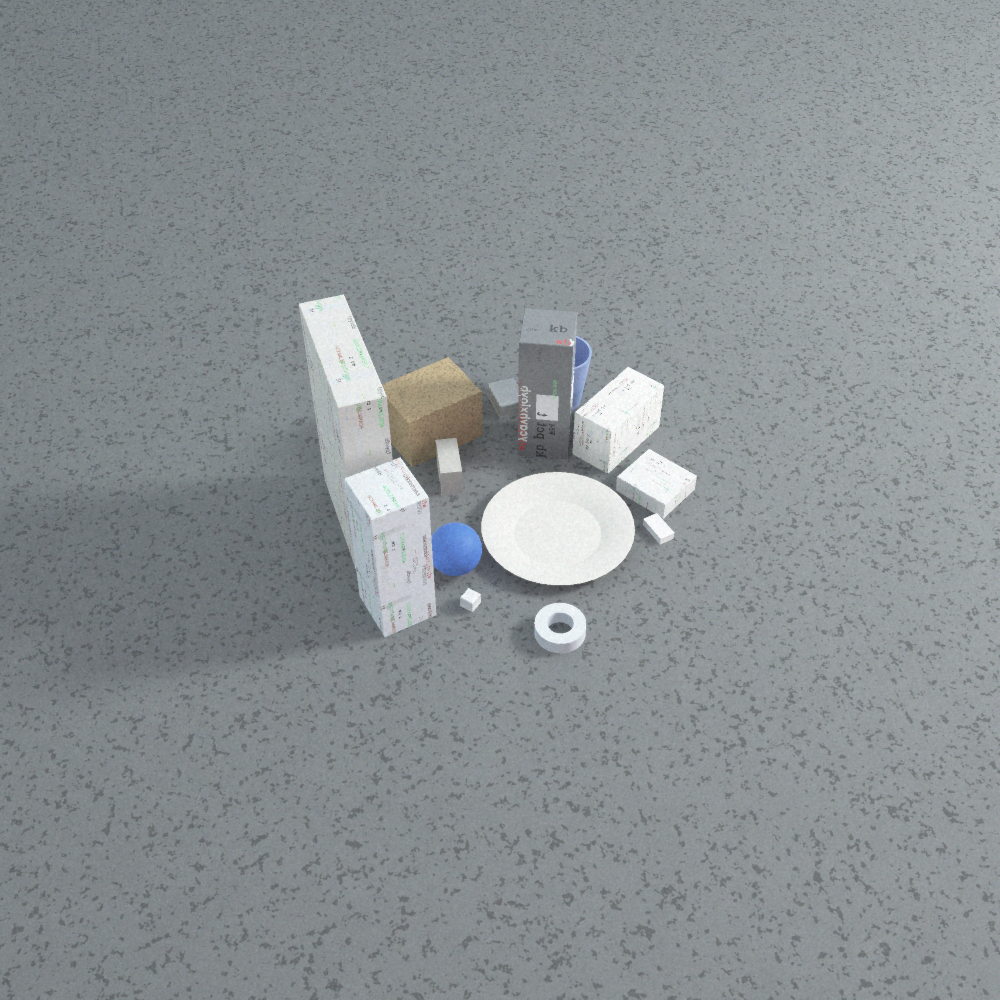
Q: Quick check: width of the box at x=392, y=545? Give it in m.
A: 0.09 m.
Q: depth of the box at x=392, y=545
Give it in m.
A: 1.39 m.
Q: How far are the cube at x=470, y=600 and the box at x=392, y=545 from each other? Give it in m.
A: 0.16 m.
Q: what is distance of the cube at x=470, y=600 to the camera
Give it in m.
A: 1.51 m.
